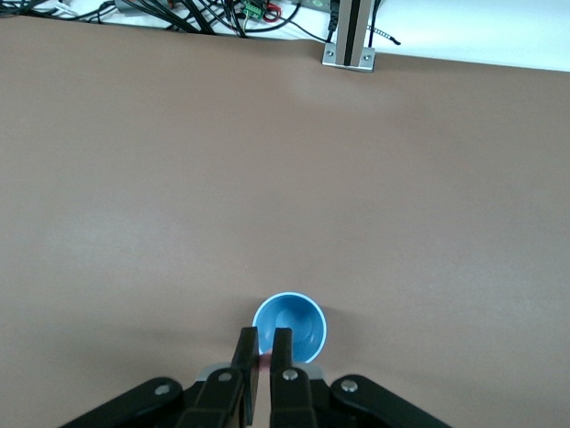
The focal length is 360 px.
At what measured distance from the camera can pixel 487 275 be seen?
18.72 inches

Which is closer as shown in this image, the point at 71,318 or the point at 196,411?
the point at 196,411

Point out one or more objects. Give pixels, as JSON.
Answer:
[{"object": "cup", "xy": [290, 323]}]

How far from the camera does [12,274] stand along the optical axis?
525 millimetres

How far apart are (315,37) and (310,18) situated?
0.124ft

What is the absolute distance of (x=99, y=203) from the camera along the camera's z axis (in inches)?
21.42

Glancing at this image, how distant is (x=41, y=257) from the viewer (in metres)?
0.529

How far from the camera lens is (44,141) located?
1.892 ft

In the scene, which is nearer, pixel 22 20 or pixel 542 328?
pixel 542 328

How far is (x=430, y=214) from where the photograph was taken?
0.502m

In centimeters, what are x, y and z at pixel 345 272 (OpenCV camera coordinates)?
(8.4, 8.1, 49.1)

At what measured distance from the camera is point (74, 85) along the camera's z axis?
599 mm

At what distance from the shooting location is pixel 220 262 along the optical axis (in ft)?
1.665

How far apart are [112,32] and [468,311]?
2.366 ft

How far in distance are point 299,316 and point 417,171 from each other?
0.269 metres

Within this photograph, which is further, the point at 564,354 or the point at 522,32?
the point at 522,32

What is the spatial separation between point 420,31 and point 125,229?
56.2 centimetres

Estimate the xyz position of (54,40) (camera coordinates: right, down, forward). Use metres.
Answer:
(-0.403, -0.303, 0.625)
